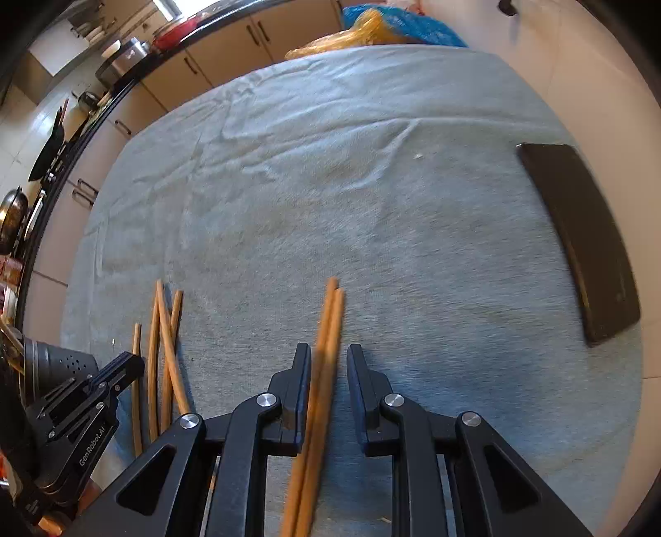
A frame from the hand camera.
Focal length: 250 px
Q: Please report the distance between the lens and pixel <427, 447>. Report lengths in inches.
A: 2.2 in
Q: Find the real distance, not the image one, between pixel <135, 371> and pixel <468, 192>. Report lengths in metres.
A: 0.285 m
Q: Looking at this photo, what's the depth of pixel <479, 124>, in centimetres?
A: 15.7 cm
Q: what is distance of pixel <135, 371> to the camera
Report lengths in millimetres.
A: 155 mm
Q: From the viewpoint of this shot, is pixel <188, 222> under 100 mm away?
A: No
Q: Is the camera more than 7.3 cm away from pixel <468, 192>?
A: Yes
